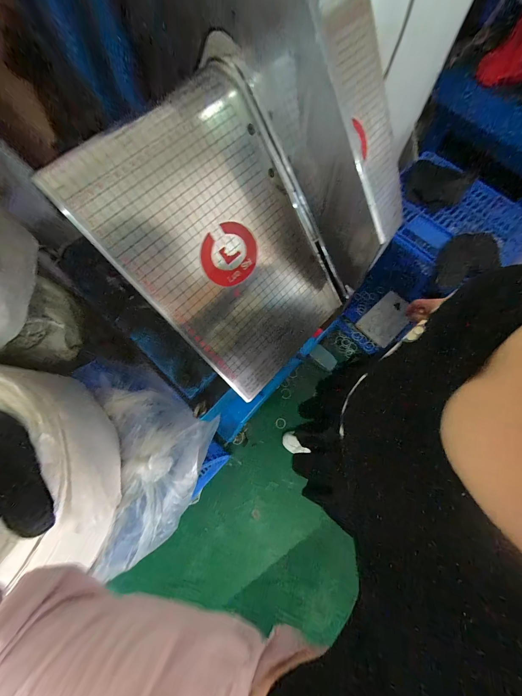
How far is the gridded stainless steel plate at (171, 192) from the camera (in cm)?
34.1
